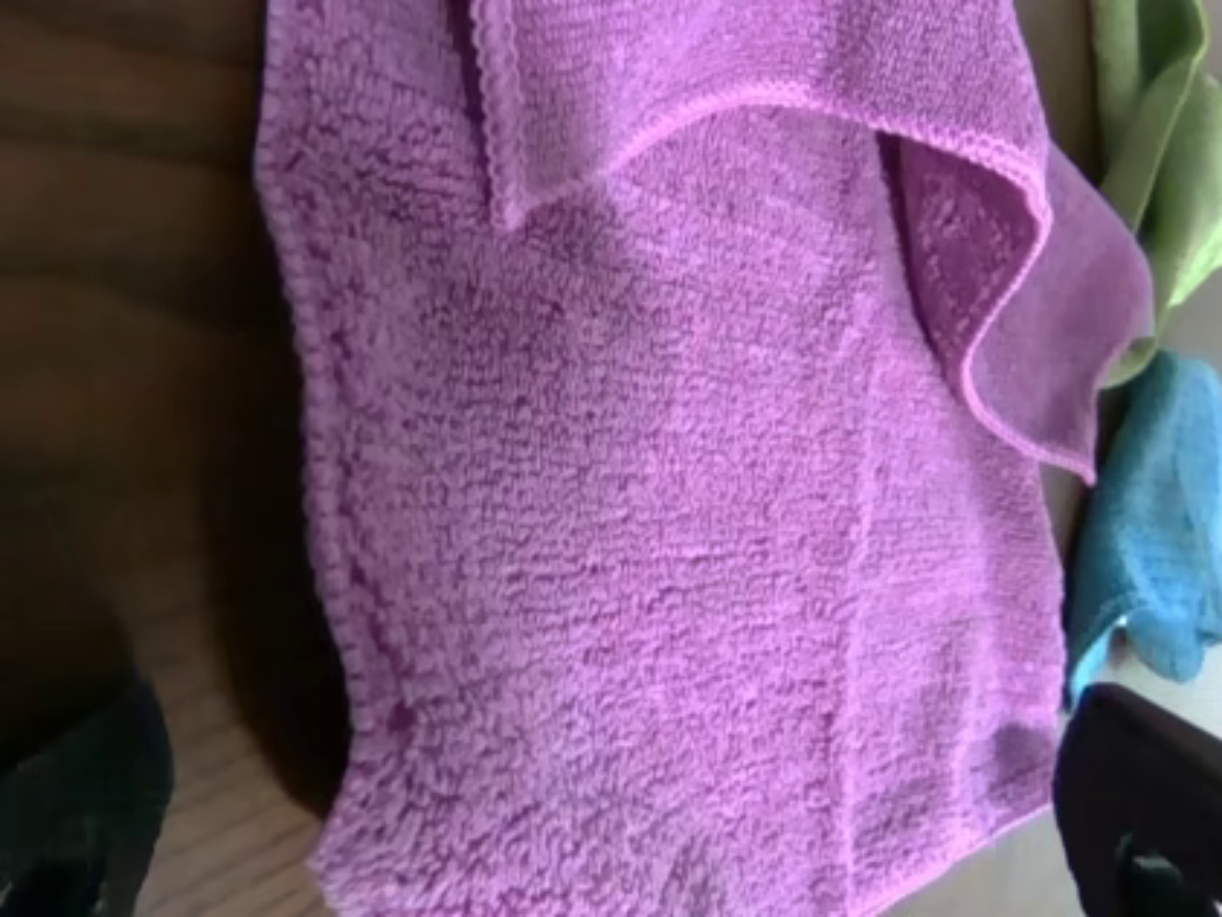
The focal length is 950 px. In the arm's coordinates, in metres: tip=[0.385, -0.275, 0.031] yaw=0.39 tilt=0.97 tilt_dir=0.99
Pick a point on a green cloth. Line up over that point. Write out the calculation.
Green cloth: pixel (1174, 120)
Where the gripper would land: (422, 680)
Offset right in the image ≈ 0.352 m
Offset up in the image ≈ 0.152 m
Image right, in the arm's axes = (cos(yaw), sin(yaw)) = (cos(0.39), sin(0.39)) = (0.925, 0.380)
Image up, in the arm's axes = (-sin(yaw), cos(yaw)) = (-0.380, 0.925)
Move = offset right * image right + offset up * image up = 0.352 * (0.925, 0.380) + 0.152 * (-0.380, 0.925) = (0.268, 0.274) m
New position = tip + move = (0.385, -0.275) + (0.268, 0.274) = (0.653, -0.001) m
Length of the move = sqrt(0.268^2 + 0.274^2) = 0.383 m
Lined up before the move (within 0.02 m)? 0.383 >= 0.02, so no
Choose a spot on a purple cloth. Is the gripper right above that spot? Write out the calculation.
Purple cloth: pixel (709, 323)
Where the gripper would land: (422, 680)
Offset right in the image ≈ 0.073 m
Offset up in the image ≈ 0.050 m
Image right, in the arm's axes = (cos(yaw), sin(yaw)) = (cos(0.39), sin(0.39)) = (0.925, 0.380)
Image up, in the arm's axes = (-sin(yaw), cos(yaw)) = (-0.380, 0.925)
Move = offset right * image right + offset up * image up = 0.073 * (0.925, 0.380) + 0.050 * (-0.380, 0.925) = (0.049, 0.074) m
New position = tip + move = (0.385, -0.275) + (0.049, 0.074) = (0.434, -0.201) m
Length of the move = sqrt(0.049^2 + 0.074^2) = 0.089 m
Lined up (within 0.02 m)? 0.089 >= 0.02, so no
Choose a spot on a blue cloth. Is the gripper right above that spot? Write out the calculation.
Blue cloth: pixel (1150, 581)
Where the gripper would land: (422, 680)
Offset right in the image ≈ 0.353 m
Offset up in the image ≈ -0.031 m (measured in the arm's xy plane; from this camera angle, the point appears above the landing spot)
Image right, in the arm's axes = (cos(yaw), sin(yaw)) = (cos(0.39), sin(0.39)) = (0.925, 0.380)
Image up, in the arm's axes = (-sin(yaw), cos(yaw)) = (-0.380, 0.925)
Move = offset right * image right + offset up * image up = 0.353 * (0.925, 0.380) + (-0.031) * (-0.380, 0.925) = (0.338, 0.105) m
New position = tip + move = (0.385, -0.275) + (0.338, 0.105) = (0.723, -0.170) m
Length of the move = sqrt(0.338^2 + 0.105^2) = 0.354 m
Lined up (within 0.02 m)? 0.354 >= 0.02, so no
